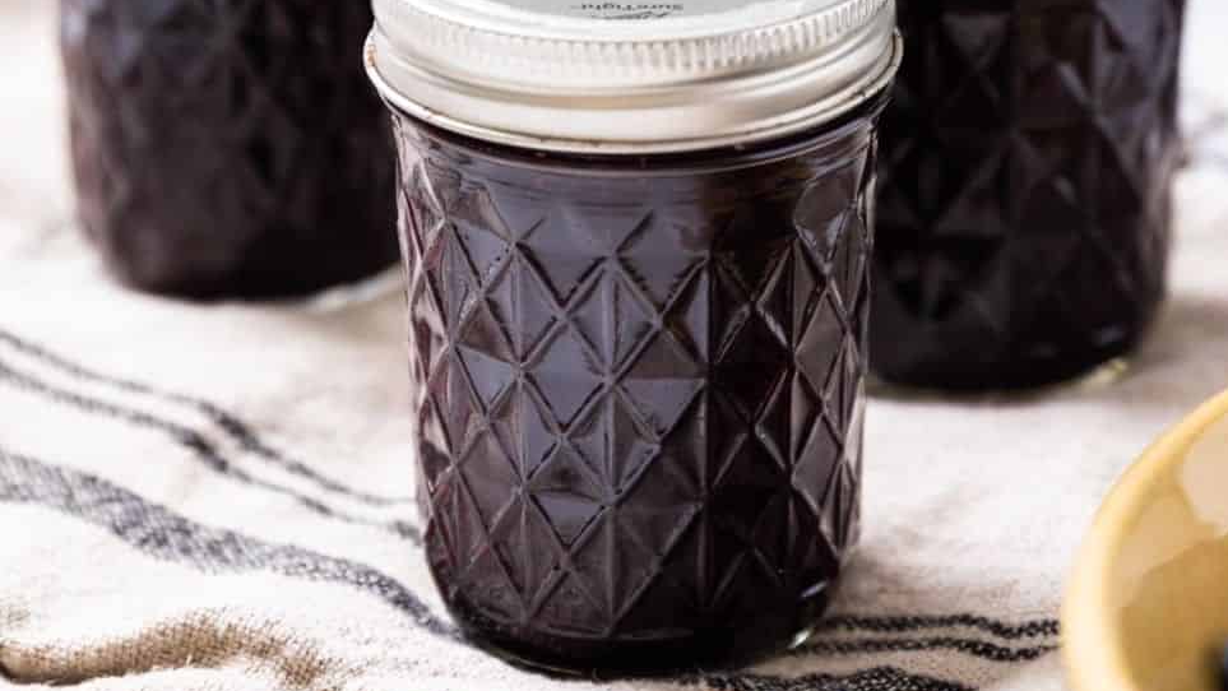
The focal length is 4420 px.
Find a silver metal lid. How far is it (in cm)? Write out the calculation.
Location: (629, 12)
Edge pixels: (372, 7), (890, 7)
Apparent span = 890 - 372 = 518 px
Physical span ≈ 6.9 cm
Distance = focal length · physical span / apparent span = 4420 · 6.9 / 518 = 58.9 cm
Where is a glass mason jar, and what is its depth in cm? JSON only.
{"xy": [636, 250], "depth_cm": 58.2}
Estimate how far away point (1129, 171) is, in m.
0.69
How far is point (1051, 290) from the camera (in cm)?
68.5
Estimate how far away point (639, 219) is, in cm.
58.1
